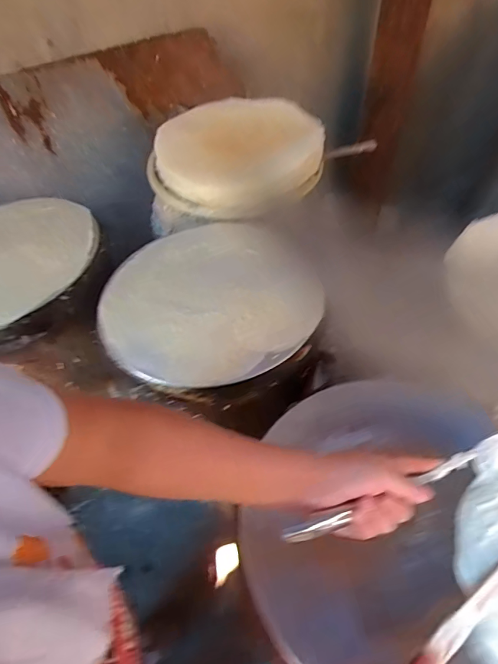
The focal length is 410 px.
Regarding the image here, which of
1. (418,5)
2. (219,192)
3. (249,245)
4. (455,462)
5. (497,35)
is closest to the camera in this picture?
(455,462)

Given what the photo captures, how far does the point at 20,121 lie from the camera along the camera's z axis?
104.5 cm

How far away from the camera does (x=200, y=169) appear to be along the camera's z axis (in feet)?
2.85

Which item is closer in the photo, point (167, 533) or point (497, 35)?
point (167, 533)

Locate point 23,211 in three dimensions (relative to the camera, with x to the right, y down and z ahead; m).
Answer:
(-0.476, -0.254, 0.874)

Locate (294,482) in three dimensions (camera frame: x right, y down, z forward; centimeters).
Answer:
(4.1, 13.6, 37.3)

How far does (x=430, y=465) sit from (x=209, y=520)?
1.00 meters

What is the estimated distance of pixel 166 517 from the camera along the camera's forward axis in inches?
50.62

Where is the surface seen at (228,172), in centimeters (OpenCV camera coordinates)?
(-4.3, -32.8, 84.9)

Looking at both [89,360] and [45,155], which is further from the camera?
[45,155]

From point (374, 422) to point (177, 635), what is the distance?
3.267 ft

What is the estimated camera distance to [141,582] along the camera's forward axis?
1.21 metres

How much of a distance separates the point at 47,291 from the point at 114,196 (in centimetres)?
56.8

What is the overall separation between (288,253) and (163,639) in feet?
3.63

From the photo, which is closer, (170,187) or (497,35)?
(170,187)

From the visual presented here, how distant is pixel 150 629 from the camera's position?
1152 mm

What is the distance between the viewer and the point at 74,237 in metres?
0.79

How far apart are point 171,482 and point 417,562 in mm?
286

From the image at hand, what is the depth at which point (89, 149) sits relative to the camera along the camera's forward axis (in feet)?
3.76

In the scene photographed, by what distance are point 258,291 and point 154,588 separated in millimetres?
1011

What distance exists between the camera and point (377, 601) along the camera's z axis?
16.97 inches

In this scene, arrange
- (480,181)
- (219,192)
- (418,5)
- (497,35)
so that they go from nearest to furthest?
(219,192) < (418,5) < (497,35) < (480,181)

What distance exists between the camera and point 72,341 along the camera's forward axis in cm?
77.5
